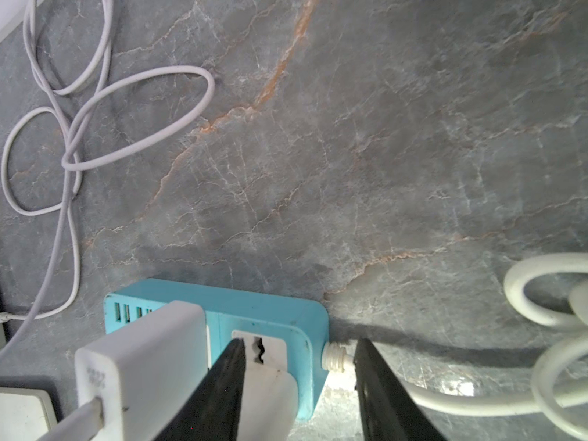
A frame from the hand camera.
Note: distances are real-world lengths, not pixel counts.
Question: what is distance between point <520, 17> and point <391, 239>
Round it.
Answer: Estimated: 10 centimeters.

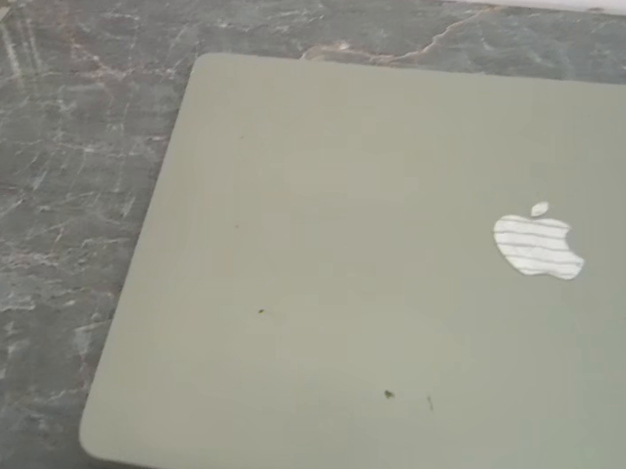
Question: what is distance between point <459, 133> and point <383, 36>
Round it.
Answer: Estimated: 10 centimeters.

